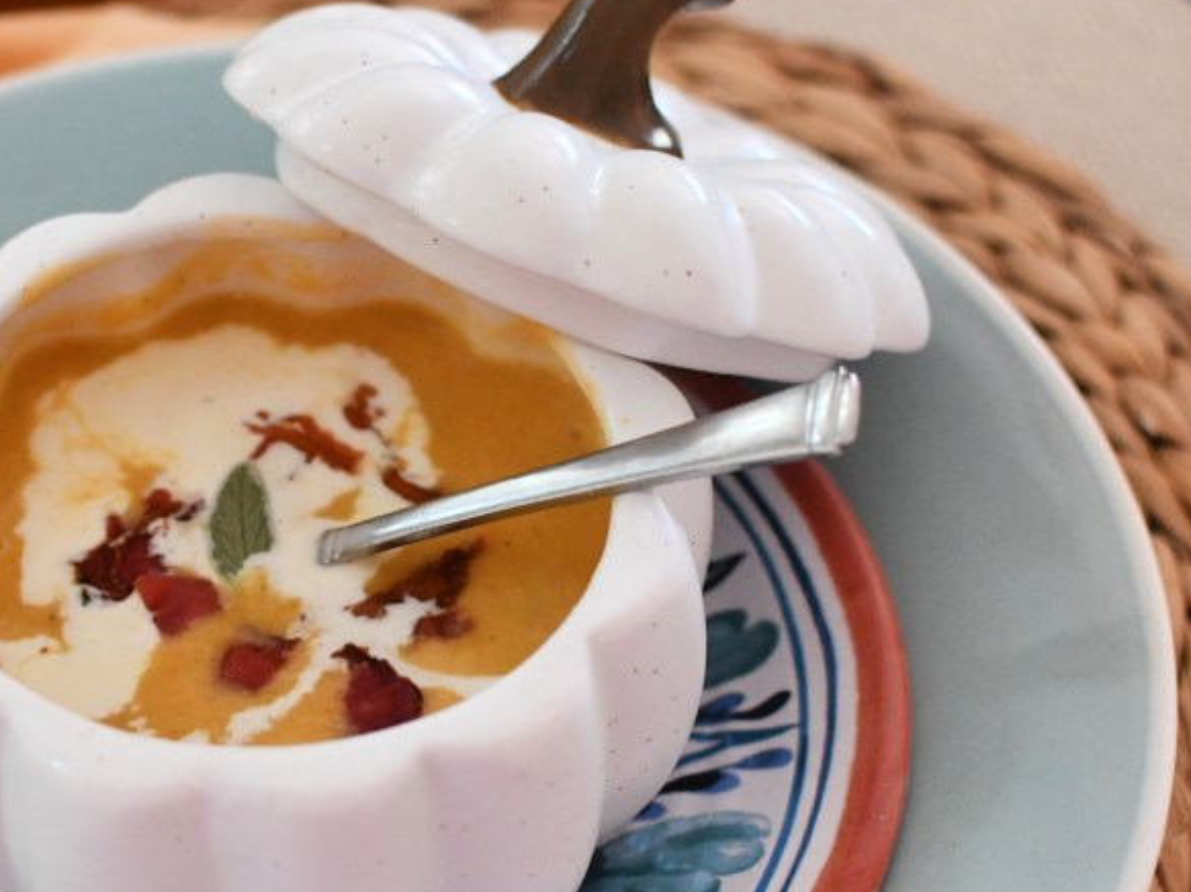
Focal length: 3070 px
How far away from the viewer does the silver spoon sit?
461 millimetres
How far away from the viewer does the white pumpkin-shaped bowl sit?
430 millimetres
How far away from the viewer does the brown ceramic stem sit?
480 millimetres
